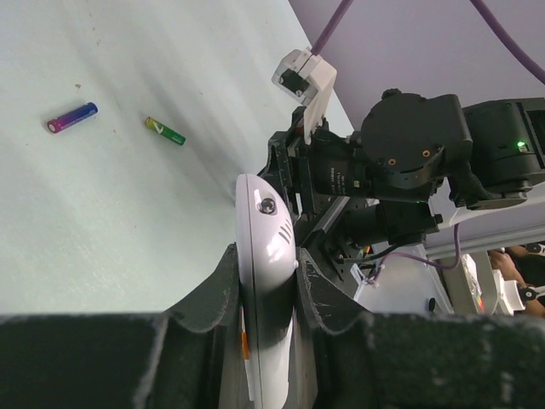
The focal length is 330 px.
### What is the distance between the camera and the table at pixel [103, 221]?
0.274 m

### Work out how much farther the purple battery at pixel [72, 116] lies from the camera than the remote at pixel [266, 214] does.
0.164 m

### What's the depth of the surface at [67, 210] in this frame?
0.256 m

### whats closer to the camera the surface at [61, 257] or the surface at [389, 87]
The surface at [61, 257]

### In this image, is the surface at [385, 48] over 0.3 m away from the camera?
Yes

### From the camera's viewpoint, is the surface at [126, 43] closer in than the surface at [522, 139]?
No

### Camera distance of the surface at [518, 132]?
0.255 m

